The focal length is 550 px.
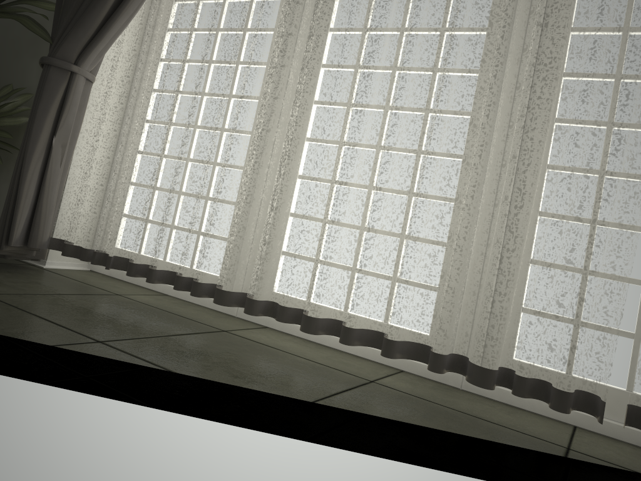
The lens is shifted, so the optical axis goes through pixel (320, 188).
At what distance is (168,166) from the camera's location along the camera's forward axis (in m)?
2.36

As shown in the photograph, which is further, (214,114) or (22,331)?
(214,114)

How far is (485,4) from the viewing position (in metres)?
1.85

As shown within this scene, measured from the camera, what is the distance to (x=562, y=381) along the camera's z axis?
1478 millimetres

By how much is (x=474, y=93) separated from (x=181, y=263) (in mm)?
1283

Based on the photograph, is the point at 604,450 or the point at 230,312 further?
the point at 230,312

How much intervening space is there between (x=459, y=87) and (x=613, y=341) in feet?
2.91

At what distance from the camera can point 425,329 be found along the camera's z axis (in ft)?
5.83

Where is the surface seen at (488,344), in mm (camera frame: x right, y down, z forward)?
(481, 446, 1582)

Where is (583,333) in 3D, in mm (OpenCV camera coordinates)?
(705, 390, 1483)

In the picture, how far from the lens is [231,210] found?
86.5 inches

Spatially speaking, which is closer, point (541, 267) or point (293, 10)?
point (541, 267)

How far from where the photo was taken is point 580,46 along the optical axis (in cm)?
170

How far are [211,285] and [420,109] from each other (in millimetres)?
1047

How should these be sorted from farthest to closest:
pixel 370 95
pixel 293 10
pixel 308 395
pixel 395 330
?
pixel 293 10, pixel 370 95, pixel 395 330, pixel 308 395

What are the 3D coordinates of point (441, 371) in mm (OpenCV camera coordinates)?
(361, 547, 1648)

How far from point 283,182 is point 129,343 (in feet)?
2.44

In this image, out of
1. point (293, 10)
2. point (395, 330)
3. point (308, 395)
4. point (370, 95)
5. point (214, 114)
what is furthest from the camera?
point (214, 114)

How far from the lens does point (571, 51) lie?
171 cm

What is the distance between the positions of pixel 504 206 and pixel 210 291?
46.0 inches

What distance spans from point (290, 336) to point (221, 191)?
0.65 metres

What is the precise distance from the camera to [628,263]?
152 centimetres

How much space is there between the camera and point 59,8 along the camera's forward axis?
2688mm
